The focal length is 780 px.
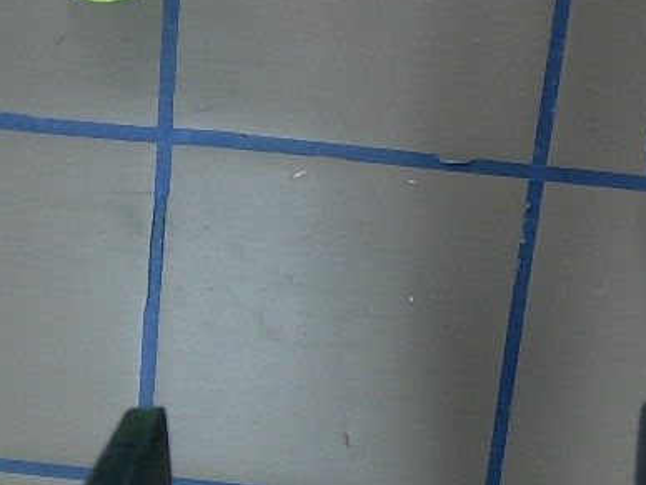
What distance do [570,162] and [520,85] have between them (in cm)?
5.9

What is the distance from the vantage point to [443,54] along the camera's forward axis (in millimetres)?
487

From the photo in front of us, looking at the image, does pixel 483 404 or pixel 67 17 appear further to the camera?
pixel 483 404

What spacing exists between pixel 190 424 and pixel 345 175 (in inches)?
7.90

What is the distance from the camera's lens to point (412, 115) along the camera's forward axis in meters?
0.495

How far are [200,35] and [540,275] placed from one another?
0.881 feet

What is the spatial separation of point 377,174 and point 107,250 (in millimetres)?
185

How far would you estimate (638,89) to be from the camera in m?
0.486

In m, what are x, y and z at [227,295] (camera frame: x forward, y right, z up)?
(0.521, -0.064, -0.035)

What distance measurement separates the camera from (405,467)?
1.768 feet

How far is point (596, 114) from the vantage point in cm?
49.0

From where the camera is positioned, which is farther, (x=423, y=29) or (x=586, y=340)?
(x=586, y=340)

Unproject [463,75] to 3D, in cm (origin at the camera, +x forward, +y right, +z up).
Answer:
(48.9, 8.9, 10.5)

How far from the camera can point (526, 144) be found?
495 mm

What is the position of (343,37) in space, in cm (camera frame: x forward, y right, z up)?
(48.8, 1.3, 12.9)

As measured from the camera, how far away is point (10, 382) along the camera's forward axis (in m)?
0.538

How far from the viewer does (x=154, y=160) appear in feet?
1.662

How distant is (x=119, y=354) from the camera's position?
53.1cm

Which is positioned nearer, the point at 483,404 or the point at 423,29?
the point at 423,29

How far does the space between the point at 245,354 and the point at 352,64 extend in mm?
204

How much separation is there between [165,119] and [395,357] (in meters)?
0.218
